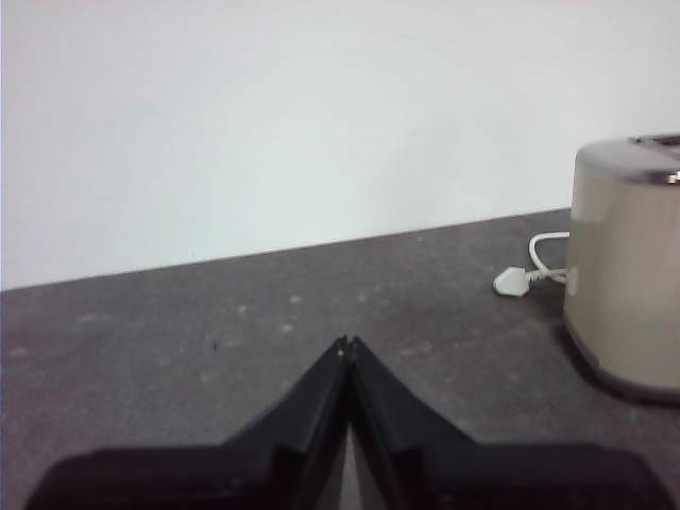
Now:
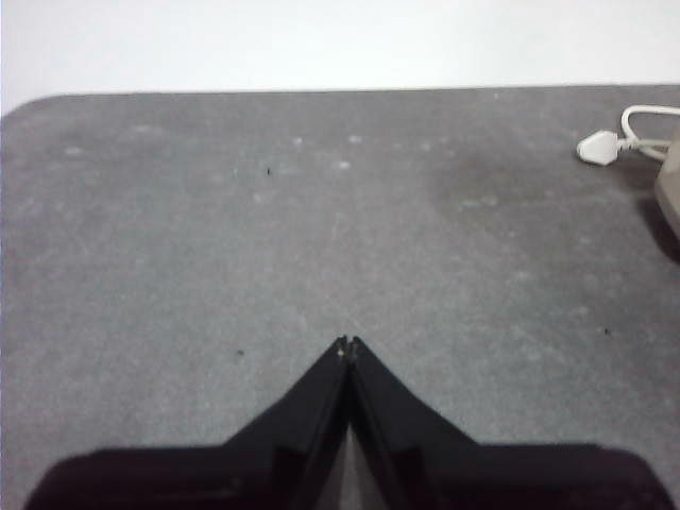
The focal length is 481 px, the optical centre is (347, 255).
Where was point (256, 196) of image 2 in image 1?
[203, 375]
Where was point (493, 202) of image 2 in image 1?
[428, 348]
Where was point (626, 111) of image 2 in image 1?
[532, 240]
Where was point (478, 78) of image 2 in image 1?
[401, 224]
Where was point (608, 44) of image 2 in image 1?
[505, 183]
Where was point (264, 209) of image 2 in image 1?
[211, 390]
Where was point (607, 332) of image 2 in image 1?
hidden
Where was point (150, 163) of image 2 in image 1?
[96, 354]
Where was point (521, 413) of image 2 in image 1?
out of view
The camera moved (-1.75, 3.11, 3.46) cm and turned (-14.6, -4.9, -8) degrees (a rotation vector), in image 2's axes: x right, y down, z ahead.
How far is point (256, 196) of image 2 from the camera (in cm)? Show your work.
In image 1: (203, 375)
Lens distortion: small
With the camera's turn undone = (203, 375) rotated by (14.6, 4.9, 8) degrees = (244, 232)
Disparity in y = 232 - 196 = 36 px
Pixels from centre = 232 - 255 = -23 px
Depth = (focal length × move down - pixels from centre × move ahead) / disparity = (481 × 3.11 - (-23) × 3.46) / 36 = (1495.91 - (-79.58)) / 36 = 1575.49 / 36 = 43.8 cm
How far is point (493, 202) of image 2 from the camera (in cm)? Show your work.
In image 1: (428, 348)
Lens distortion: small
With the camera's turn undone = (428, 348) rotated by (14.6, 4.9, 8) degrees = (464, 238)
Disparity in y = 238 - 202 = 36 px
Pixels from centre = 238 - 255 = -17 px
Depth = (focal length × move down - pixels from centre × move ahead) / disparity = (481 × 3.11 - (-17) × 3.46) / 36 = (1495.91 - (-58.82)) / 36 = 1554.73 / 36 = 43.2 cm
